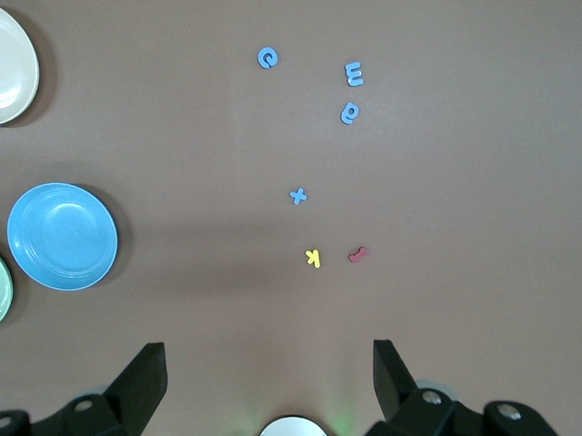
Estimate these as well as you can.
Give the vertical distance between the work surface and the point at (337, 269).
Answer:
0.0 cm
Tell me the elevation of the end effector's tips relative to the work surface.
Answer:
47.7 cm
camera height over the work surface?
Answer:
62.9 cm
